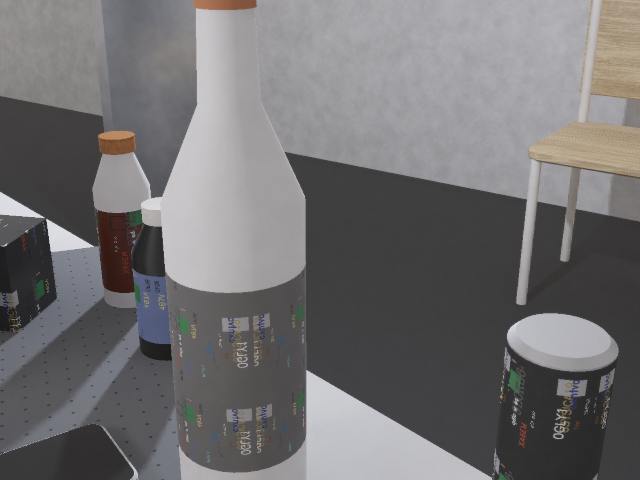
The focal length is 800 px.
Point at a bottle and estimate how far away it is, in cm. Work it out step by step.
Location: (118, 214)
Edge pixels: (122, 131), (122, 307)
Size in pixels = 307 - 131 = 176 px
True size ~ 15.6 cm
Distance from the camera = focal length * true size / size in pixels = 800 * 15.6 / 176 = 70.9 cm
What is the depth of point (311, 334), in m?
2.13
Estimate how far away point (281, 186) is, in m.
0.40
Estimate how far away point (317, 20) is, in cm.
345.4
